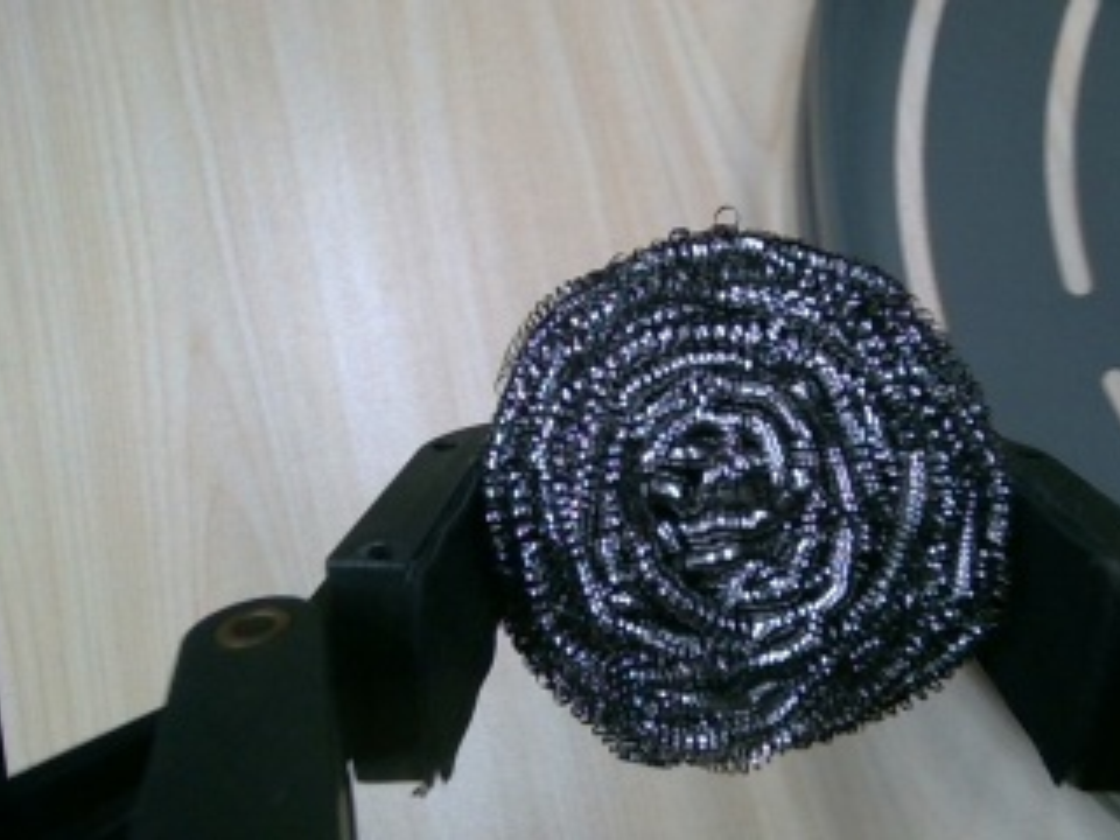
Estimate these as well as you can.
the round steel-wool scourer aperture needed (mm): 45
